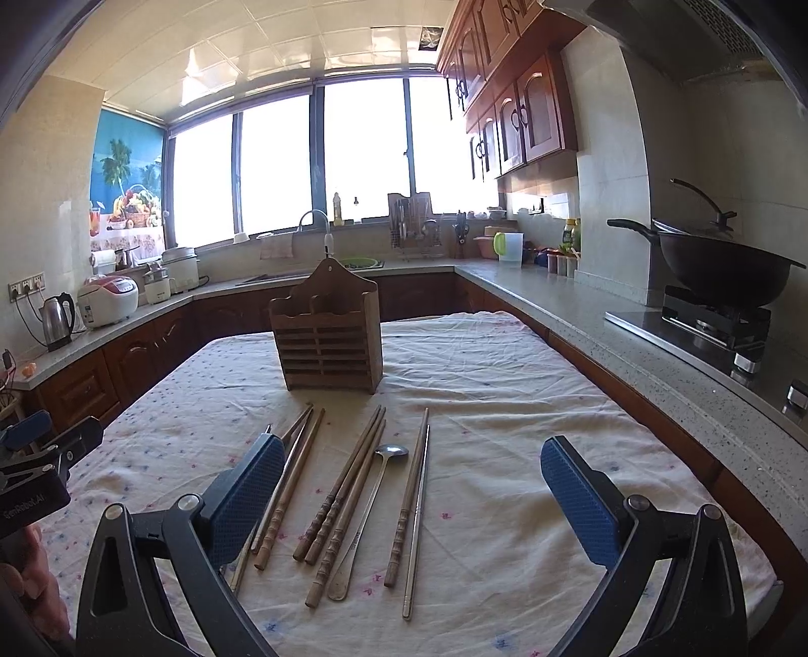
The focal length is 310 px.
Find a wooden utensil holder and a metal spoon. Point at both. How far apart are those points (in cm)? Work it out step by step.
Wooden utensil holder: at (326, 327), depth ~ 40.3 cm
Metal spoon: at (338, 589), depth ~ 15.9 cm
Difference across the image ~ 20.0 cm
Depth difference = 40.3 - 15.9 = 24.4 cm
Total distance = sqrt(difference across the image**2 + depth difference**2) = sqrt(20.0**2 + 24.4**2) = 31.5 cm
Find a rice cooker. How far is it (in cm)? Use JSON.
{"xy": [181, 261], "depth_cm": 154.5}
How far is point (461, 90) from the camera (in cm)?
129.1
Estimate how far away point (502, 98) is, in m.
1.083
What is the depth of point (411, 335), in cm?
64.7
